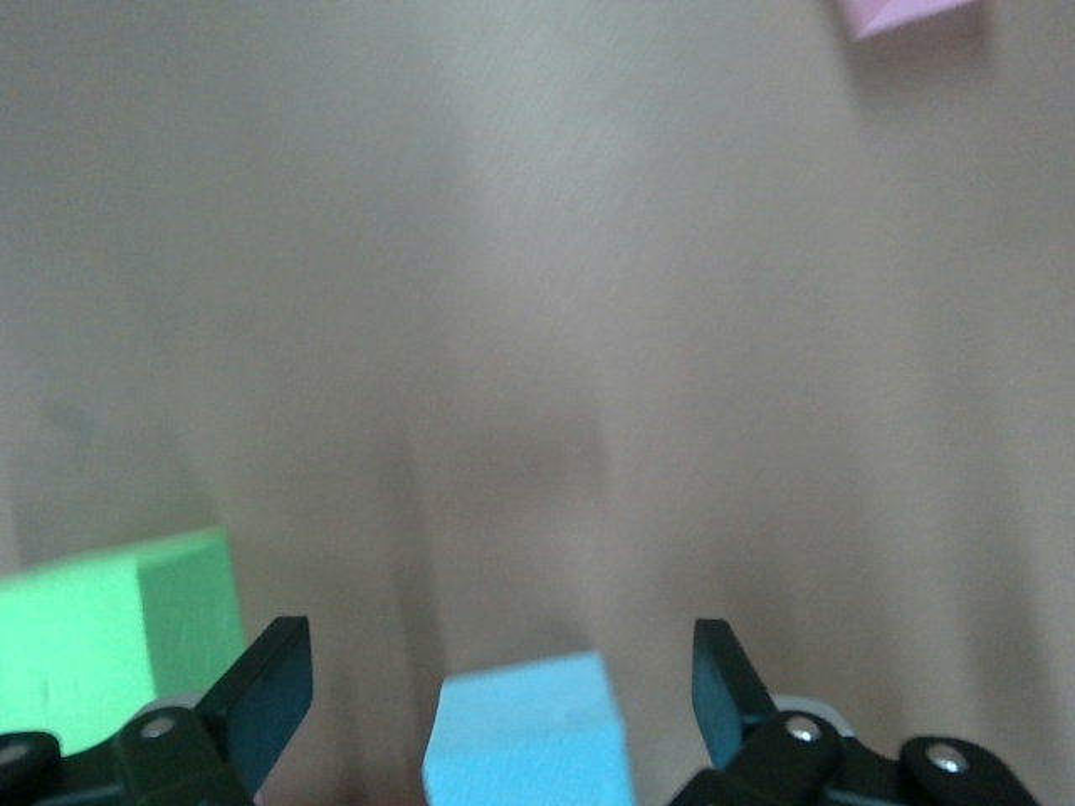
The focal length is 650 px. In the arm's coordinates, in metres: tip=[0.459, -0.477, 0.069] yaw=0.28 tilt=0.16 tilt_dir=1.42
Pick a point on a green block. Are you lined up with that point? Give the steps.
Green block: pixel (110, 630)
Spot straight below the gripper: (502, 589)
Gap right in the picture ≈ -0.109 m
Gap up in the picture ≈ 0.004 m
Picture right, in the arm's axes = (cos(yaw), sin(yaw)) = (cos(0.28), sin(0.28)) = (0.961, 0.276)
Picture up, in the arm's axes = (-sin(yaw), cos(yaw)) = (-0.276, 0.961)
Move = gap right × picture right + gap up × picture up = -0.109 × (0.961, 0.276) + 0.004 × (-0.276, 0.961) = (-0.106, -0.026) m
Target = tip + move = (0.459, -0.477) + (-0.106, -0.026) = (0.353, -0.503) m
Length of the move = √((-0.106)² + (-0.026)²) = 0.109 m
Lined up (within 0.02 m)? 0.109 ≥ 0.02, so no
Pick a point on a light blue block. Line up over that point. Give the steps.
Light blue block: pixel (528, 734)
Spot straight below the gripper: (502, 589)
Gap right in the picture ≈ 0.007 m
Gap up in the picture ≈ -0.027 m
Picture right, in the arm's axes = (cos(yaw), sin(yaw)) = (cos(0.28), sin(0.28)) = (0.961, 0.276)
Picture up, in the arm's axes = (-sin(yaw), cos(yaw)) = (-0.276, 0.961)
Move = gap right × picture right + gap up × picture up = 0.007 × (0.961, 0.276) + (-0.027) × (-0.276, 0.961) = (0.014, -0.024) m
Target = tip + move = (0.459, -0.477) + (0.014, -0.024) = (0.473, -0.501) m
Length of the move = √(0.014² + (-0.024)²) = 0.028 m
Lined up to begin with (within 0.02 m)? 0.028 ≥ 0.02, so no
